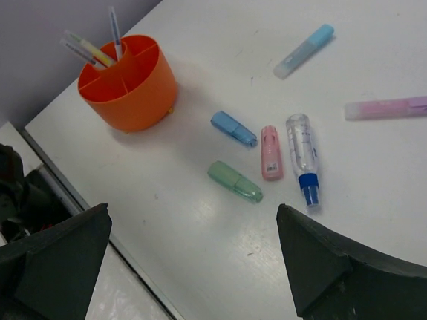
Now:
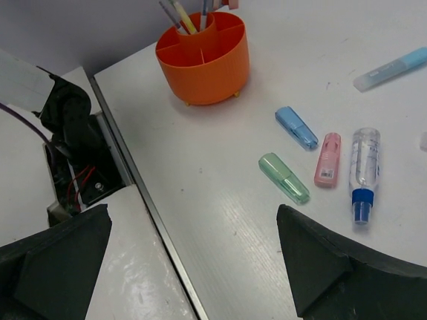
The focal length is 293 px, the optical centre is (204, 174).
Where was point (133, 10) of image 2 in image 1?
[45, 52]
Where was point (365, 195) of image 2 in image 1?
[310, 179]
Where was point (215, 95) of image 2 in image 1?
[149, 118]
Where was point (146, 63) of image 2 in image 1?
[74, 101]
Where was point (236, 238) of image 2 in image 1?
[207, 253]
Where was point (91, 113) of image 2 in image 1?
[32, 168]
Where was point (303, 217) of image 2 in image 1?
on the gripper
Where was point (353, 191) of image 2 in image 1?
[299, 178]
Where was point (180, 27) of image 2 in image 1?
[96, 62]
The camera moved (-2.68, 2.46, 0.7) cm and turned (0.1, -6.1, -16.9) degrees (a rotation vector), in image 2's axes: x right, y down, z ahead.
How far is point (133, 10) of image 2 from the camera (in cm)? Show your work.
Match in image 1: (45, 52)
Lens distortion: small
With the camera's turn undone = (45, 52) rotated by (-0.1, 6.1, 16.9) degrees = (122, 23)
Disparity in y = 23 - 10 = 13 px
Pixels from centre = 23 - 174 = -151 px
Depth = (focal length * move down - pixels from centre * move ahead) / disparity = (293 * 2.46 - (-151) * 0.7) / 13 = (720.78 - (-105.7)) / 13 = 826.48 / 13 = 63.6 cm
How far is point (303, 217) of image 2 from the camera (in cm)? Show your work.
Match in image 1: it moves with the camera, so can't triangulate
Depth by eye ≈ 12.2 cm
